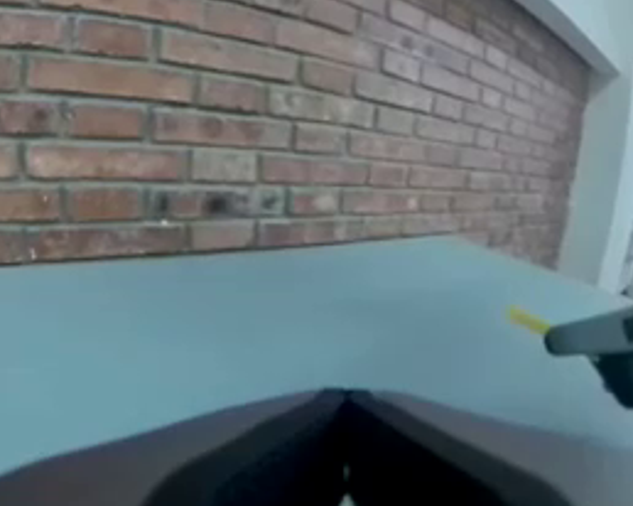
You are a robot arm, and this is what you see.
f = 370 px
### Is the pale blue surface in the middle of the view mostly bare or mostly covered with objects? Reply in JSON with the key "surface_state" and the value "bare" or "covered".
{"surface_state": "bare"}

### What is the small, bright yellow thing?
It is a short, slim yellow piece, too blurry to identify for certain, next to the tip of a grey part.

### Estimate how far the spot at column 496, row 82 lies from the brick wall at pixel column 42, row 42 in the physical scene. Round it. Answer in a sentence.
The distance is about 102 cm.

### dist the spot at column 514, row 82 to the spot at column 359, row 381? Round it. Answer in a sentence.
They're about 100 cm apart.

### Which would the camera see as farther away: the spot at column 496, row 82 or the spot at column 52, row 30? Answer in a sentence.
That's the spot at column 496, row 82.

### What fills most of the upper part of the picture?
It is a brick wall.

